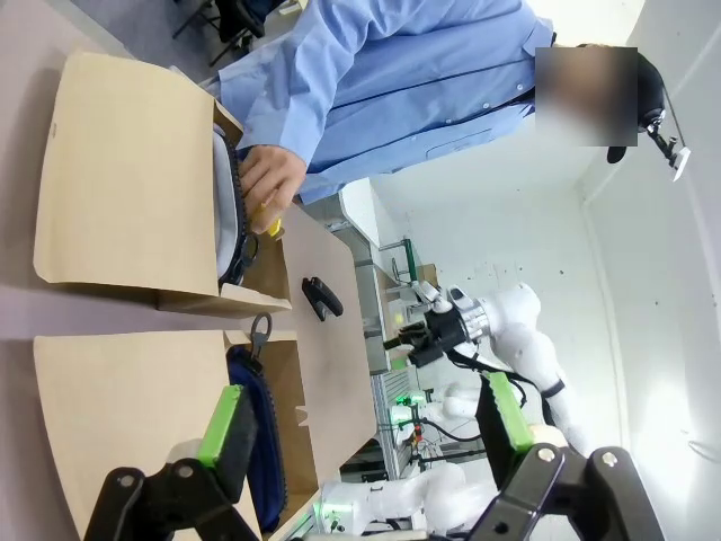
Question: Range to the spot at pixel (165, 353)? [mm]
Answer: 315 millimeters

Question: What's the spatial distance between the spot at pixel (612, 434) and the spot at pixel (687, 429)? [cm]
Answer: 103.6 centimeters

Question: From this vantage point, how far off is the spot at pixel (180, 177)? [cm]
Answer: 36.0 centimeters

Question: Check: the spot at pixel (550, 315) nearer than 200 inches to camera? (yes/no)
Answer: yes

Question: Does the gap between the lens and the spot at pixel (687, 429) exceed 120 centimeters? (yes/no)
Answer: yes

